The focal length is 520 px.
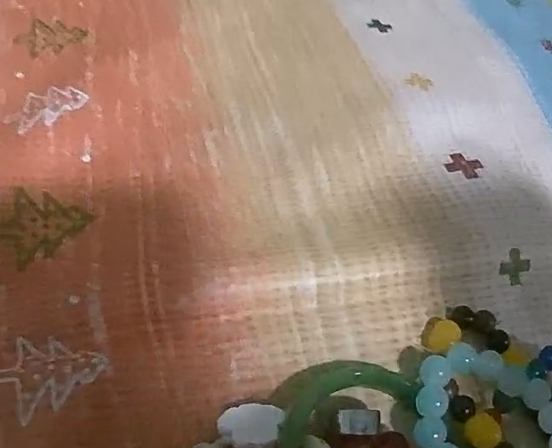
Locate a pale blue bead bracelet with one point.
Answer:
(503, 439)

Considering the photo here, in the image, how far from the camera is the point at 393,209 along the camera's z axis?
0.221 m

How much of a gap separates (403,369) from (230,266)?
0.244 ft

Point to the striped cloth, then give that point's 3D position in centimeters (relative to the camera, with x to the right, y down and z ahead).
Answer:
[121,133], at (-6.8, -4.3, 22.7)

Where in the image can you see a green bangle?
(295, 439)

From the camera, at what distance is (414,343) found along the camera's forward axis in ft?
0.617

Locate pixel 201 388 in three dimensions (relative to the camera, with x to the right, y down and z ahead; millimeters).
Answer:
(-25, 55, 168)

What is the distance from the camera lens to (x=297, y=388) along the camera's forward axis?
173 mm

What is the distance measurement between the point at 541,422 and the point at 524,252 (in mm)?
81

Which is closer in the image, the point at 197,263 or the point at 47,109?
the point at 197,263

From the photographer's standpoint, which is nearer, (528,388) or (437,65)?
(528,388)

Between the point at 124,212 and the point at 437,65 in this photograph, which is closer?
the point at 124,212

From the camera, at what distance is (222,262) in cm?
19.6

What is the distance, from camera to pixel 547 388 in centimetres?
16.7

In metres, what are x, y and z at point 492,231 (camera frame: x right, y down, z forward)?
(0.097, -0.001, 0.221)

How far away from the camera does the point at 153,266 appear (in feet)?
0.629

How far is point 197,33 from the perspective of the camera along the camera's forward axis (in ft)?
0.901

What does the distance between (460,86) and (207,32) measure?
14.1 centimetres

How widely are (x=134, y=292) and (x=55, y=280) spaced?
1.22 inches

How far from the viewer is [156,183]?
0.701ft
